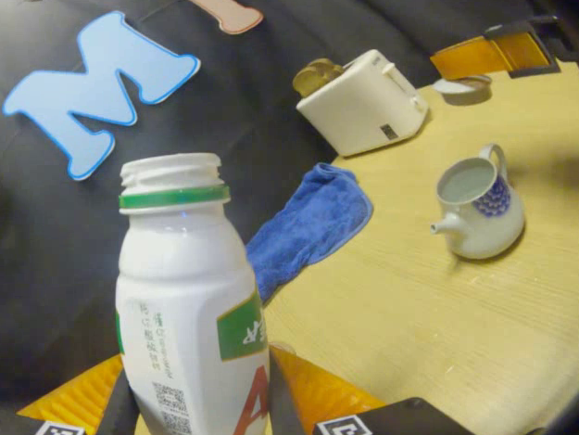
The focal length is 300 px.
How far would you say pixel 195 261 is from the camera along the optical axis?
8.2cm

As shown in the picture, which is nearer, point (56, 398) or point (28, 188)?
point (56, 398)

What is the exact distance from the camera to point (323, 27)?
0.698 m

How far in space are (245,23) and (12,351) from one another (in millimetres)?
1094

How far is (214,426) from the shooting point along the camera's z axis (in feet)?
0.271

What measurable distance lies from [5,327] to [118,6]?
93.9cm

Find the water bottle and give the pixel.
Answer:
(188,300)

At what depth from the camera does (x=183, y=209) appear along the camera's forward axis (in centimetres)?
8.3

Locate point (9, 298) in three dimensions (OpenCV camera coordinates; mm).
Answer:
(-575, 205, 396)

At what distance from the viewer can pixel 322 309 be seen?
0.335m

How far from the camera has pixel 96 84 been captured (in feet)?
1.503

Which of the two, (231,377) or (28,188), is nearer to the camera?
(231,377)

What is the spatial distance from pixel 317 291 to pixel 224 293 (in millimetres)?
302

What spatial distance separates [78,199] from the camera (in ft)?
1.519

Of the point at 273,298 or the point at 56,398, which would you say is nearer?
the point at 56,398

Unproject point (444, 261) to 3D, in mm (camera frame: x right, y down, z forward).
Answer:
(155, 45, 259)

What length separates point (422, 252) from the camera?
0.289 metres

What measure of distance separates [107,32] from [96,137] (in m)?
0.306
